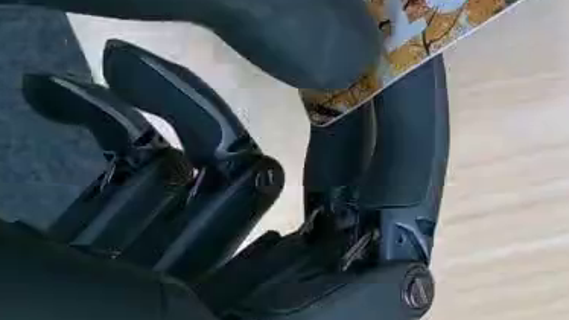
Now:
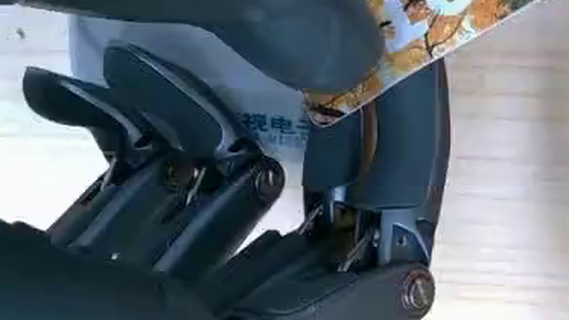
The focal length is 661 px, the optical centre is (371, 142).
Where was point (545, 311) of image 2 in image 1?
out of view
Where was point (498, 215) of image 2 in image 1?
out of view
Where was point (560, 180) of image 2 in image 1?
out of view
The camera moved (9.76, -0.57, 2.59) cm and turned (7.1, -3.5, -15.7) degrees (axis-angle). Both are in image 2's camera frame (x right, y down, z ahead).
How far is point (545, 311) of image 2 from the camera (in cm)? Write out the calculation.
Same point in image 1: out of view, so can't triangulate
Depth by eye ≈ 16.0 cm
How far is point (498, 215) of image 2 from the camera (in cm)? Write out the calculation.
Same point in image 1: out of view, so can't triangulate
Depth by eye ≈ 15.5 cm
